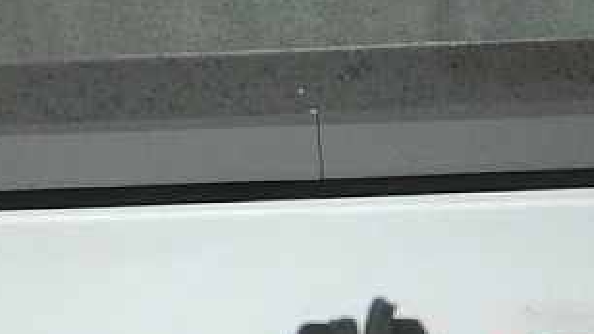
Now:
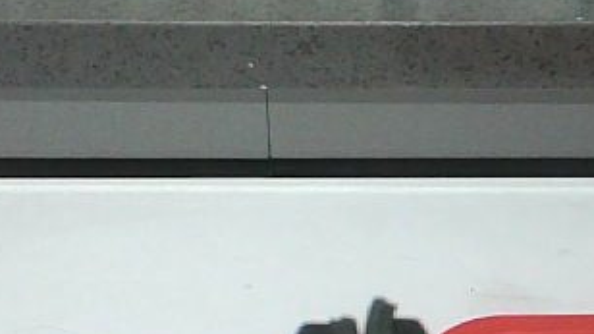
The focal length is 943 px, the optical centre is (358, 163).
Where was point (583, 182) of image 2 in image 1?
out of view
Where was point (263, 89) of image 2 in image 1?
[313, 113]
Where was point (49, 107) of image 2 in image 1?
[107, 138]
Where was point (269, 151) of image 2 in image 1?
[321, 172]
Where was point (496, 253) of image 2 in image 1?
[552, 271]
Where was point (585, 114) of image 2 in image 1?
out of view
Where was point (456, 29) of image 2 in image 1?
[503, 47]
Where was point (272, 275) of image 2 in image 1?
[330, 301]
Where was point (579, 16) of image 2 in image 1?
out of view
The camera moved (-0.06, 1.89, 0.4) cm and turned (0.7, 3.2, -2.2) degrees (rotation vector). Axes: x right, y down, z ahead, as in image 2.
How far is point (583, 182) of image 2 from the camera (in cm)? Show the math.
Same point in image 1: out of view, so can't triangulate
Depth ≈ 55.9 cm
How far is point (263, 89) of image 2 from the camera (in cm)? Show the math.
Same point in image 1: (313, 113)
Lens distortion: small
Without the rotation = (313, 113) rotated by (-0.7, -3.2, 2.2) degrees = (262, 122)
Disparity in y = 122 - 89 = 33 px
Pixels from centre = 122 - 163 = -41 px
Depth = (focal length · move down - pixels from centre · move ahead) / disparity = (943 · 1.89 - (-41) · 0.4) / 33 = (1782.27 - (-16.4)) / 33 = 1798.67 / 33 = 54.5 cm
